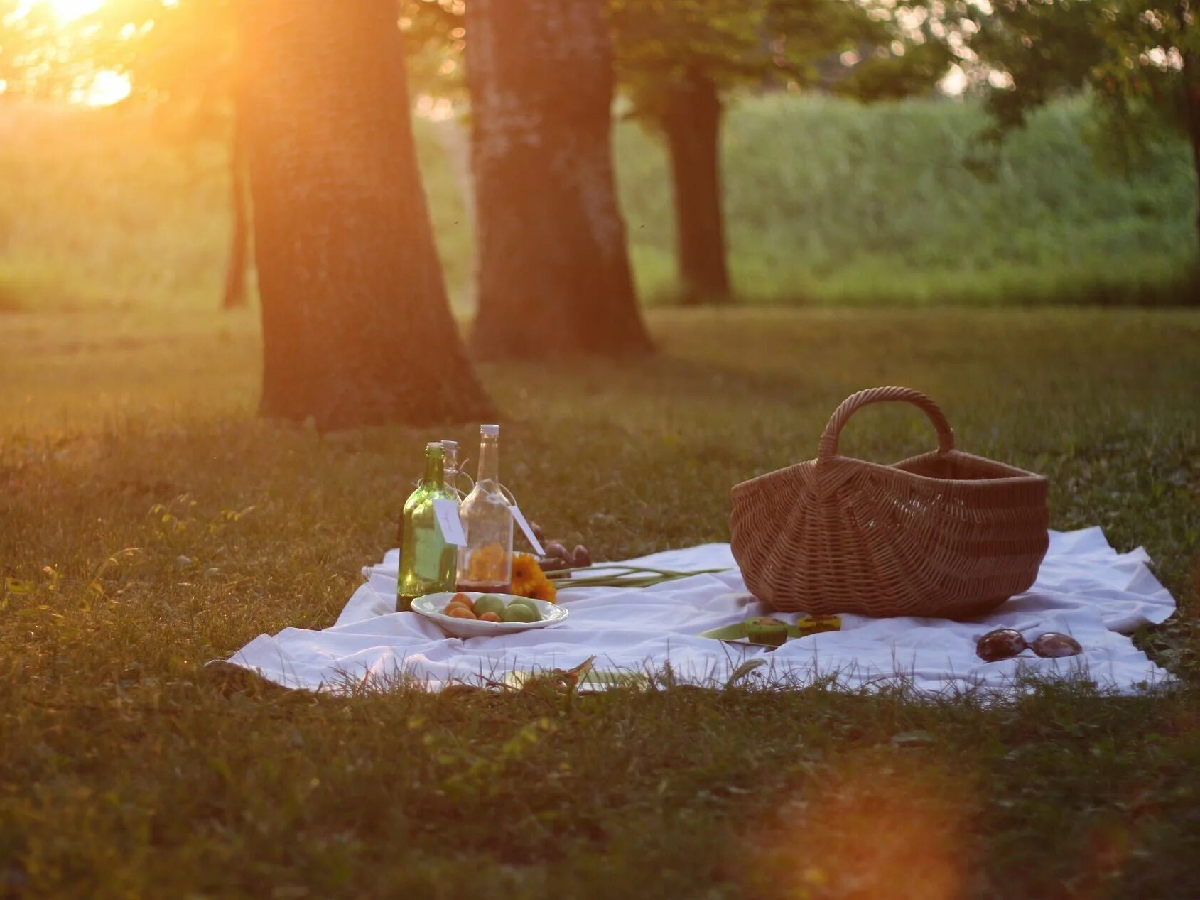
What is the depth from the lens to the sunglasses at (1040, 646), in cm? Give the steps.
Edges: (976, 650), (1080, 643)
Actual span across the line of sight ≈ 33.0 cm
Apparent span = √((1080 - 976)² + (650 - 643)²) = 104 px
Focal length ≈ 1420 px
Distance from the camera = focal length · actual span / apparent span = 1420 · 33.0 / 104 = 450.6 cm
